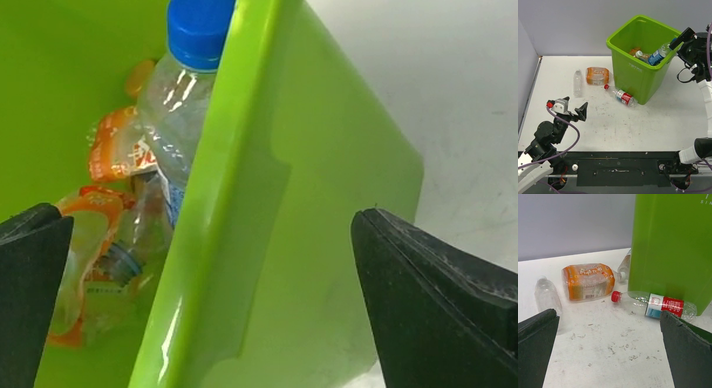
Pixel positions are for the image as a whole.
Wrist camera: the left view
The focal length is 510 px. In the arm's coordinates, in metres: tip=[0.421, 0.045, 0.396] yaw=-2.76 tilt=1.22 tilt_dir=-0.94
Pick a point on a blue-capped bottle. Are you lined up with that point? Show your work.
Blue-capped bottle: at (189, 91)
Going straight down, the gripper lands at: (237, 218)
Error right in the picture: about -0.037 m
Error up in the picture: about 0.059 m
Picture right, in the arm's axes = (cos(yaw), sin(yaw)) = (cos(-2.76), sin(-2.76)) = (-0.928, -0.372)
Picture up, in the arm's axes = (-sin(yaw), cos(yaw)) = (0.372, -0.928)
Move = error right * picture right + error up * picture up = -0.037 * (-0.928, -0.372) + 0.059 * (0.372, -0.928) = (0.056, -0.041) m
New position = tip + move = (0.421, 0.045) + (0.056, -0.041) = (0.477, 0.004) m
Length of the move = sqrt(0.056^2 + (-0.041)^2) = 0.069 m
Lined up (within 0.02 m)? 0.069 >= 0.02, so no
